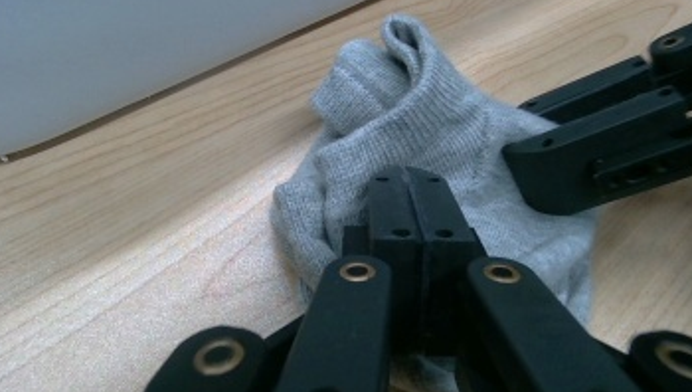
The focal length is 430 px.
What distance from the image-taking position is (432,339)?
71mm

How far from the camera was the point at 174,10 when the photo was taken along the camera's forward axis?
0.121 metres

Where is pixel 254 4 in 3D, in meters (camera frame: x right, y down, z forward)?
(-0.030, -0.062, 0.138)

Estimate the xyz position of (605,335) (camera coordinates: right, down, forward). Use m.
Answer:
(0.065, 0.035, 0.105)

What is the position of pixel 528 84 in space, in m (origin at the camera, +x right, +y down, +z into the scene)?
(0.071, -0.043, 0.162)

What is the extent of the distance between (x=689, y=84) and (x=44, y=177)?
17.4cm

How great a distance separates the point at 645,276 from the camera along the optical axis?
4.75 inches

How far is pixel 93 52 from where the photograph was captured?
0.115m

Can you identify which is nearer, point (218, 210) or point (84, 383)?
point (84, 383)

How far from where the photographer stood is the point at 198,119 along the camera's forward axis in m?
0.139

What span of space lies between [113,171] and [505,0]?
176 millimetres

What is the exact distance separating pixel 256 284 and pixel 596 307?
91 mm

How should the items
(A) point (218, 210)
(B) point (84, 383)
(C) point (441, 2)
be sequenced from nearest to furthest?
(B) point (84, 383)
(A) point (218, 210)
(C) point (441, 2)

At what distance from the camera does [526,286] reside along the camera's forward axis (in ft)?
0.174

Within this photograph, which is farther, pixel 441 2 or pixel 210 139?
pixel 441 2

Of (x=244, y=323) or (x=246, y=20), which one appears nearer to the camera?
(x=244, y=323)

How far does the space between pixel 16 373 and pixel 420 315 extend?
9.0cm

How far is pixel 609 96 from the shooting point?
9.9 centimetres

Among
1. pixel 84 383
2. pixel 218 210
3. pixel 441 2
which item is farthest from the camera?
pixel 441 2

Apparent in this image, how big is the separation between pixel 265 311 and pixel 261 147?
5.2 cm

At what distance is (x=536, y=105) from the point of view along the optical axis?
0.352 ft

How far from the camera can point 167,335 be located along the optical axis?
103mm

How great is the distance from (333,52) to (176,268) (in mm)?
97
